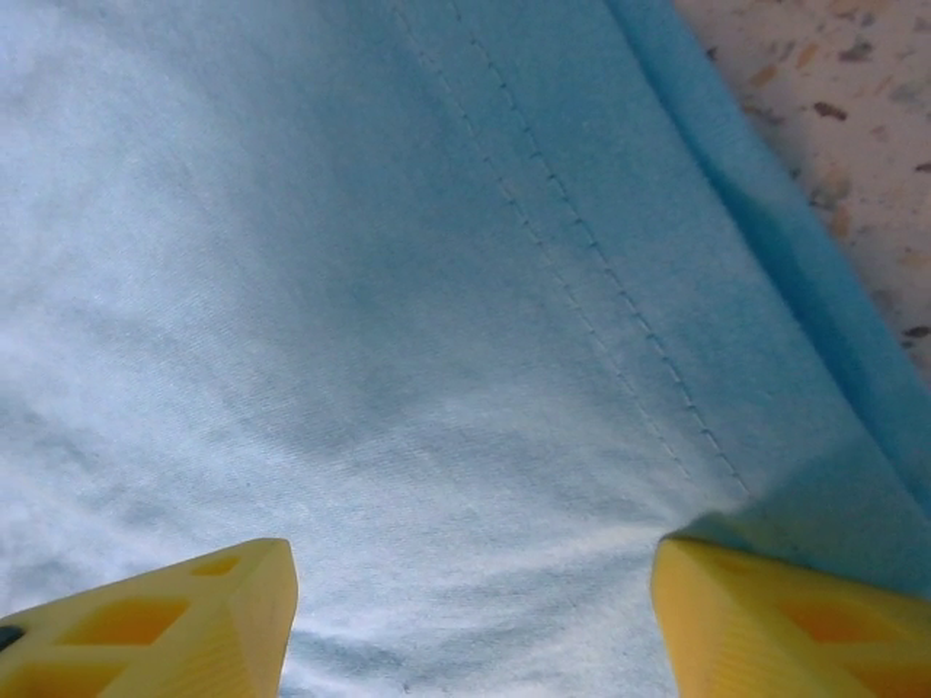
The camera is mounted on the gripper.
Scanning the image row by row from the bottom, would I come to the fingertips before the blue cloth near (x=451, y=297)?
yes

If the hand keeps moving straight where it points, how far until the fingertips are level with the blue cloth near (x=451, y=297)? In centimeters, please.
1.6

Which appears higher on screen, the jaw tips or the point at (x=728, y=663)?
the jaw tips

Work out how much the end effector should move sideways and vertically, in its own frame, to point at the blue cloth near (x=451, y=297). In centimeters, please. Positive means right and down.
(-0.4, -4.1)

